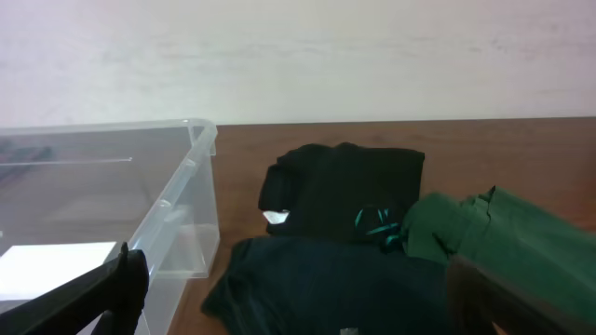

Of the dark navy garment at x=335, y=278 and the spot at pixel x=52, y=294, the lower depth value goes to the spot at pixel x=52, y=294.
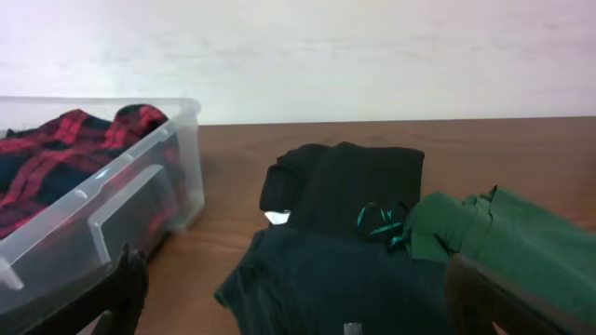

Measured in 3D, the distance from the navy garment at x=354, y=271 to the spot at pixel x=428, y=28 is 455 mm.
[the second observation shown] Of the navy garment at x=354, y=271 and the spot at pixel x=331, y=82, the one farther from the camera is the spot at pixel x=331, y=82.
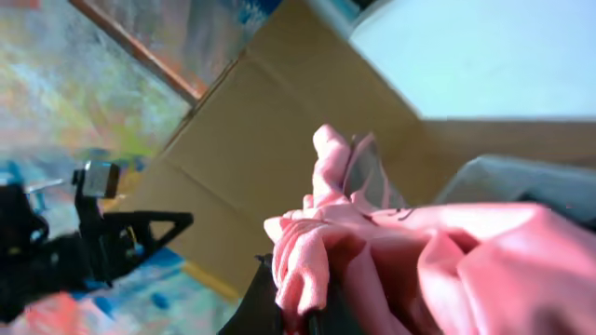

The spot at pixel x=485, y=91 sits 656 mm from the camera.
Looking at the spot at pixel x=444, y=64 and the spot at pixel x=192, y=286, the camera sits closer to the spot at pixel x=444, y=64.
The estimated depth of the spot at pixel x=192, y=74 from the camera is 844 mm.
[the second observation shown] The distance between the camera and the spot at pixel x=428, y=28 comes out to 513 mm.
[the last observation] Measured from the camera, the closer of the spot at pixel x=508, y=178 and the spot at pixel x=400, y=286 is the spot at pixel x=400, y=286.
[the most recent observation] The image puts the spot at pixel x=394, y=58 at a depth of 806 mm.
